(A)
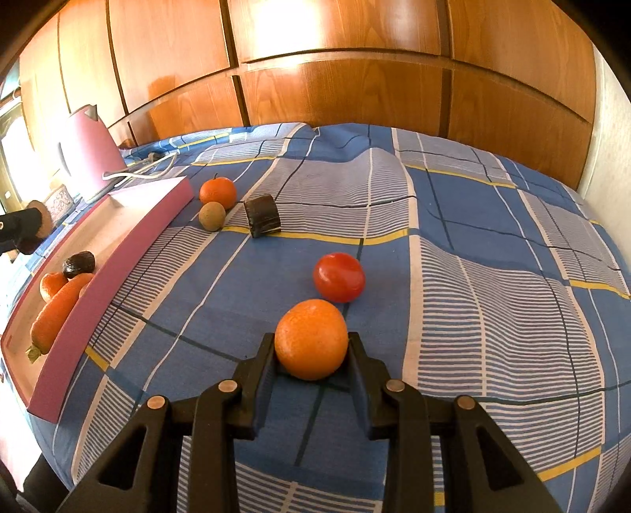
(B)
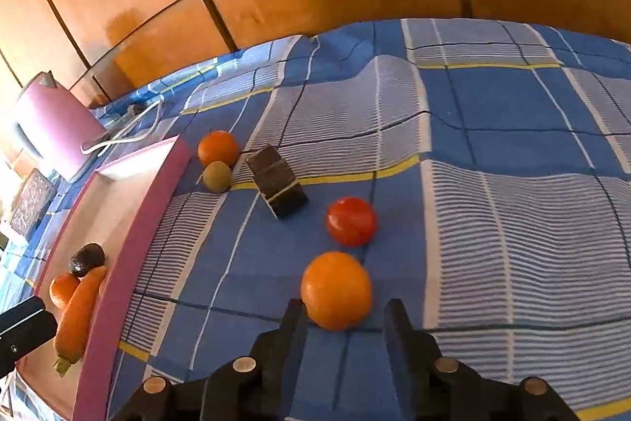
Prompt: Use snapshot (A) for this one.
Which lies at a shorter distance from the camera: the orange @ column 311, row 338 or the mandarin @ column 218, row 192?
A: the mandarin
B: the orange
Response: B

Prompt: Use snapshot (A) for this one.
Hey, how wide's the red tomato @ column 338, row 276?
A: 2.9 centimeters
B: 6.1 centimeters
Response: A

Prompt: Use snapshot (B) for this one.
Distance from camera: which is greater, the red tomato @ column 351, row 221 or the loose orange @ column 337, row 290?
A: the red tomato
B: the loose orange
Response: A

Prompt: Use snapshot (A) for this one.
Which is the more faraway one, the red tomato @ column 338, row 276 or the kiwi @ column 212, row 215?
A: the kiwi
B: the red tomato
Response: A

